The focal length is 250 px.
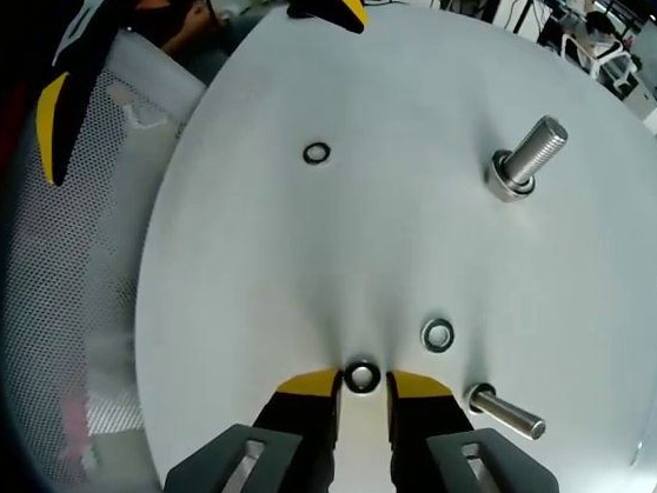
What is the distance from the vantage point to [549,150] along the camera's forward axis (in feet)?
0.281

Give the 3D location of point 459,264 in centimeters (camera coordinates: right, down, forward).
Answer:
(7.4, 0.9, 12.8)

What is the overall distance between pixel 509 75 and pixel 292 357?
0.346 metres

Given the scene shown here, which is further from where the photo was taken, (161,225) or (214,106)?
(214,106)

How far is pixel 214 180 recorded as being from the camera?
0.164 m

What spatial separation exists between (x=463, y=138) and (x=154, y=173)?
10.20 inches

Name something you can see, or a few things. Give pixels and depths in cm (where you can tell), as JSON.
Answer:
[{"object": "small silvery ring washer", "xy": [362, 375]}, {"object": "white table", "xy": [260, 260], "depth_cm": 14.2}]

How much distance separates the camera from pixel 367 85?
17.8 centimetres

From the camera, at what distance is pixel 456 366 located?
0.111 metres

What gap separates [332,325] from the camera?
126mm

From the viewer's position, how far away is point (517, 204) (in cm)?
13.4

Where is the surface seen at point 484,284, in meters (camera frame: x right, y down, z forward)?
(0.089, 0.021, 0.123)

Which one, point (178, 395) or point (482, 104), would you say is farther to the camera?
point (482, 104)

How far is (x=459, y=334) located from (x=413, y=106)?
16.7 cm

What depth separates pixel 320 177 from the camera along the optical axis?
153 millimetres

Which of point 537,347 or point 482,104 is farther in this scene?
point 482,104

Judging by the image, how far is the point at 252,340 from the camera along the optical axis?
129 mm

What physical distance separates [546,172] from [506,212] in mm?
72
